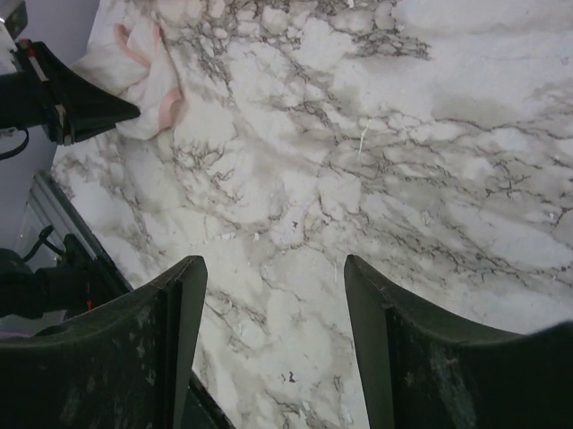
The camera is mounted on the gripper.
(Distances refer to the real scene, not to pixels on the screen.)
- How far is the point at [479, 121] away from the point at [116, 356]?
- 249 millimetres or so.
- How far is the point at [551, 92] away from the point at [480, 257]?
- 110 millimetres or so.
- How far is the point at [409, 40] away from the point at [441, 53]?
- 28 millimetres or so.
- The point at [551, 92] is how far from the camera?
- About 212 millimetres from the camera.
- I'm trying to tell which is farther from the camera, the point at [116, 356] or the point at [409, 40].
- My answer is the point at [409, 40].
- Say which is more distant from the camera: the point at [290, 126] or the point at [479, 121].
- Probably the point at [290, 126].
- Range to the point at [480, 257]?
- That's 230 millimetres.
